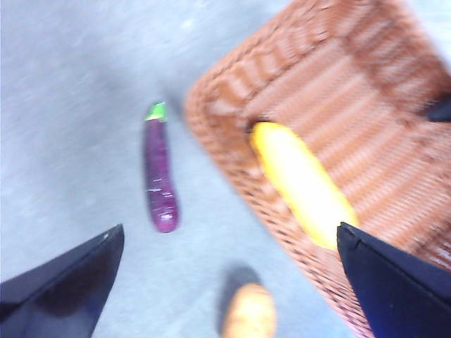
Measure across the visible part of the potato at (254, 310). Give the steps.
True span: about 5.6 cm
Endpoints: (227, 310), (275, 310)
Span in pixels = 275 - 227 = 48 px
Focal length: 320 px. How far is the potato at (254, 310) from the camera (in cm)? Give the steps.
Distance = focal length * true span / span in pixels = 320 * 5.6 / 48 = 37.3 cm
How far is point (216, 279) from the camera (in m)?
0.411
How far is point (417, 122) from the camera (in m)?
0.364
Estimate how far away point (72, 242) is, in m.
0.390
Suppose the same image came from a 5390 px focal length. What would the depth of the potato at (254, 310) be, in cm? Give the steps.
Distance = focal length * true span / span in pixels = 5390 * 5.6 / 48 = 628.8 cm
